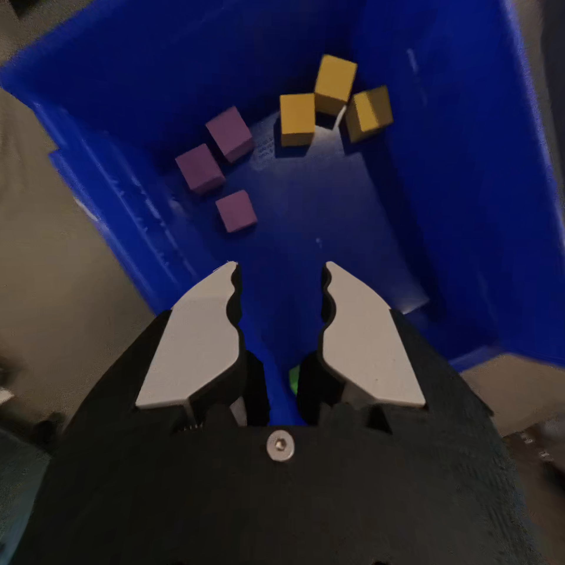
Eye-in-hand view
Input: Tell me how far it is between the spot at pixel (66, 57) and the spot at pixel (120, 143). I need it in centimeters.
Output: 5.7 centimeters
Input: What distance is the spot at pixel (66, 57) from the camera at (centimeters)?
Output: 10.6 centimeters
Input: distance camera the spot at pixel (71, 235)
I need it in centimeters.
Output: 21.4 centimeters
